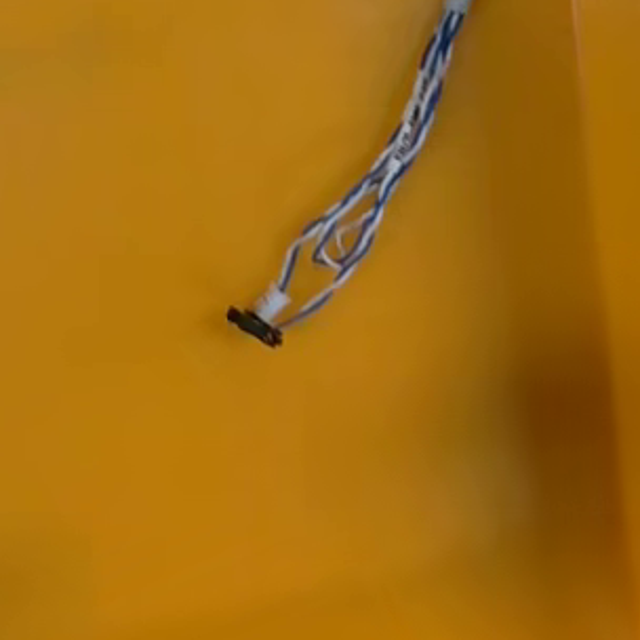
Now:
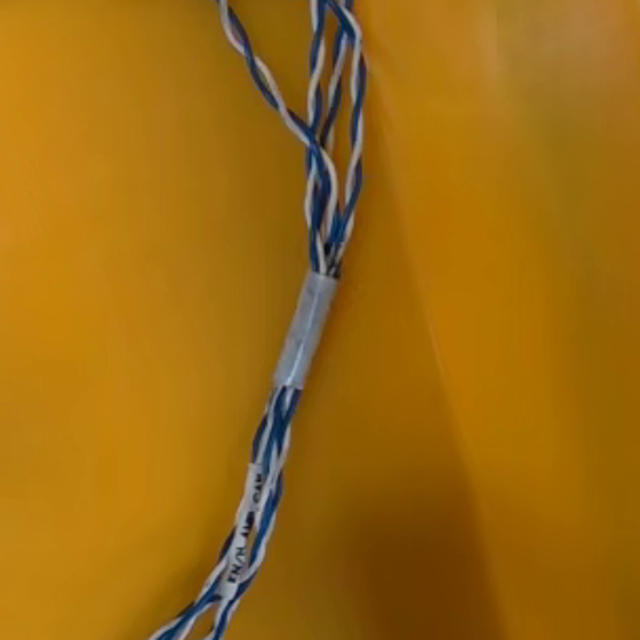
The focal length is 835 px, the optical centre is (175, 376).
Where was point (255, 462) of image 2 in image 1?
[423, 69]
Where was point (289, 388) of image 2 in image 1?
[456, 12]
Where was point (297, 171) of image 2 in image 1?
out of view
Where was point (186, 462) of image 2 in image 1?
[369, 69]
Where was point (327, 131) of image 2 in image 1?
out of view
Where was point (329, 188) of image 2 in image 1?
out of view
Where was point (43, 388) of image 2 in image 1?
[268, 0]
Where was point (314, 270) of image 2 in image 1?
out of view
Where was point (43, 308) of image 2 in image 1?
out of view
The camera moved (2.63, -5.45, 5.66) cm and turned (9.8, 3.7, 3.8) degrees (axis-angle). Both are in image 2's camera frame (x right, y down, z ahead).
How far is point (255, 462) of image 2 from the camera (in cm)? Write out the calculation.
Same point in image 1: (423, 69)
Lens distortion: small
With the camera's turn undone = (423, 69) rotated by (-9.8, -3.7, -3.8) degrees = (340, 214)
Shift in y = 214 - 462 = -248 px
Pixels from centre = 214 - 376 = -162 px
Depth = (focal length · move down - pixels from centre · move ahead) / shift = (835 · (-5.45) - (-162) · 5.66) / (-248) = (-4550.75 - (-916.92)) / (-248) = -3633.83 / (-248) = 14.7 cm
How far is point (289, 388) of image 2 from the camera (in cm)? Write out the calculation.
Same point in image 1: (456, 12)
Lens distortion: small
With the camera's turn undone = (456, 12) rotated by (-9.8, -3.7, -3.8) degrees = (365, 162)
Shift in y = 162 - 388 = -226 px
Pixels from centre = 162 - 376 = -214 px
Depth = (focal length · move down - pixels from centre · move ahead) / shift = (835 · (-5.45) - (-214) · 5.66) / (-226) = (-4550.75 - (-1211.24)) / (-226) = -3339.51 / (-226) = 14.8 cm
